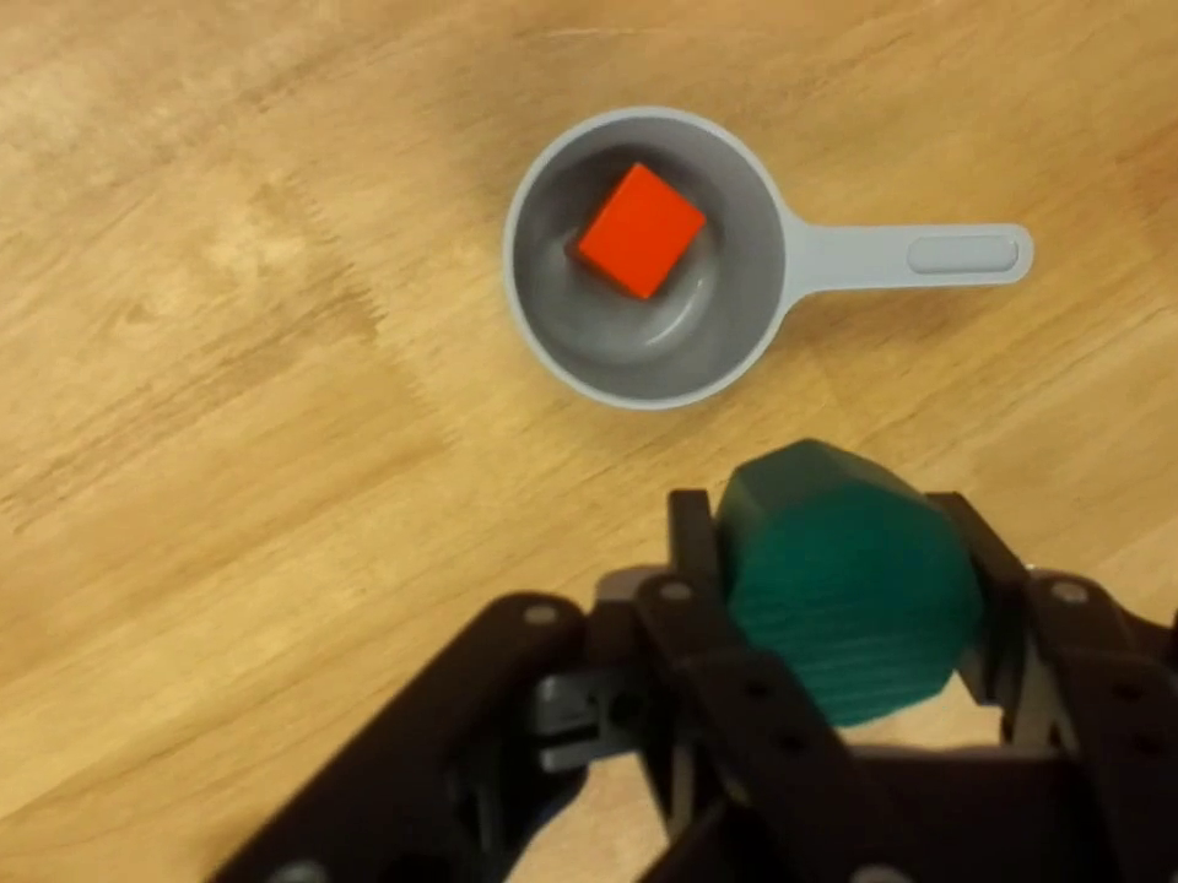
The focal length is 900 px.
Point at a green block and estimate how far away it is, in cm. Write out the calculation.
Pixel: (850, 575)
Edge pixels: (742, 468), (947, 681)
Apparent span = √((947 - 742)² + (681 - 468)²) = 296 px
Real span ≈ 4.7 cm
Distance from the camera = focal length × real span / apparent span = 900 × 4.7 / 296 = 14.3 cm
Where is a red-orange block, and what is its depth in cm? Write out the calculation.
Pixel: (639, 232)
Edge pixels: (607, 278), (674, 189)
Apparent span = √((674 - 607)² + (278 - 189)²) = 111 px
Real span ≈ 3.5 cm
Distance from the camera = focal length × real span / apparent span = 900 × 3.5 / 111 = 28.4 cm
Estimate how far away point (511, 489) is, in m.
0.323
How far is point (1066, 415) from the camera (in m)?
0.369
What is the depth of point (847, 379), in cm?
34.5
